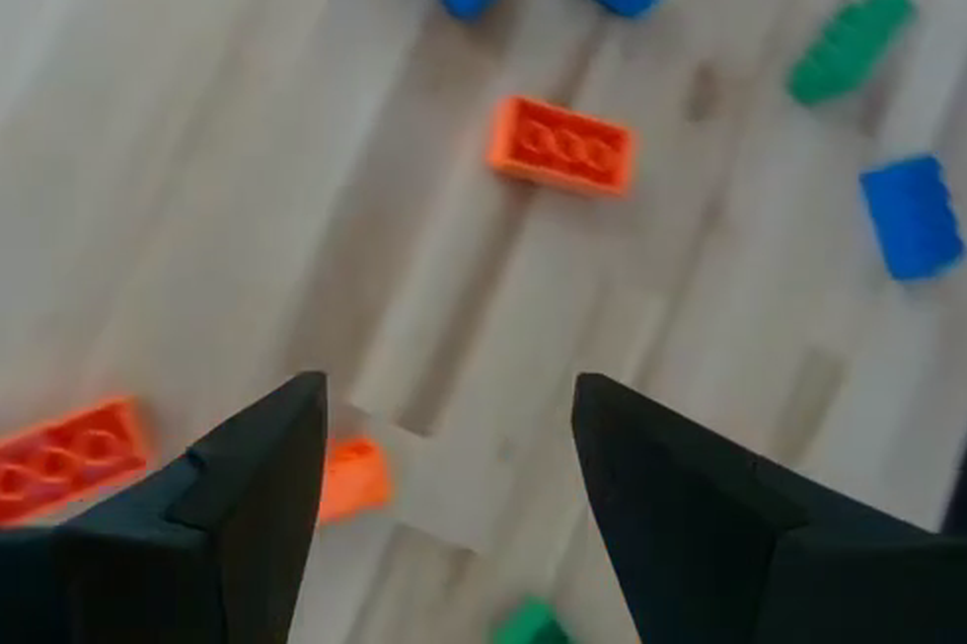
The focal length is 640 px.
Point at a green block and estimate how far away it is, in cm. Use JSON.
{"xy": [851, 46], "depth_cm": 32.8}
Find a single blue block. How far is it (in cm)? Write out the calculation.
Pixel: (910, 216)
Edge pixels: (896, 163), (930, 276)
Apparent size = √((930 − 896)² + (276 − 163)²) = 118 px
Physical size ≈ 6.5 cm
Distance from the camera = focal length × physical size ÷ apparent size = 640 × 6.5 ÷ 118 = 35.3 cm
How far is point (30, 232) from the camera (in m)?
0.25
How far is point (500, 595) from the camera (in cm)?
30.4
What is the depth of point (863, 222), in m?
0.36
